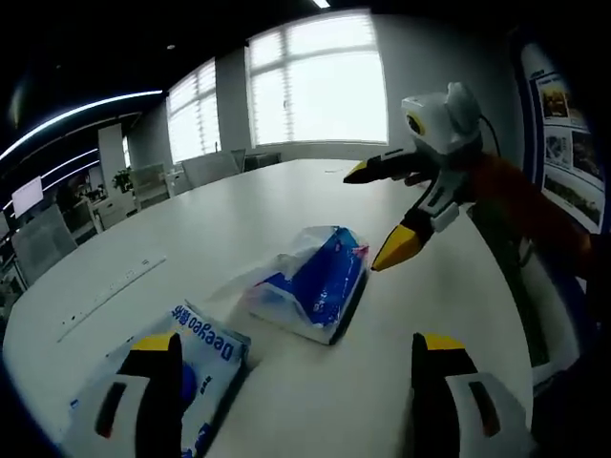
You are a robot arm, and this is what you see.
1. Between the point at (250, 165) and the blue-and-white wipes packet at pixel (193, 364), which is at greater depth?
point at (250, 165)
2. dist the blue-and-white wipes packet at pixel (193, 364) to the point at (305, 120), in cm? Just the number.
246
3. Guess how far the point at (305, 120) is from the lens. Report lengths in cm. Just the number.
206
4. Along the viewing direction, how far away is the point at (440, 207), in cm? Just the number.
14
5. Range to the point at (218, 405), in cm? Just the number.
11
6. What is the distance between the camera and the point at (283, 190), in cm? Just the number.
68
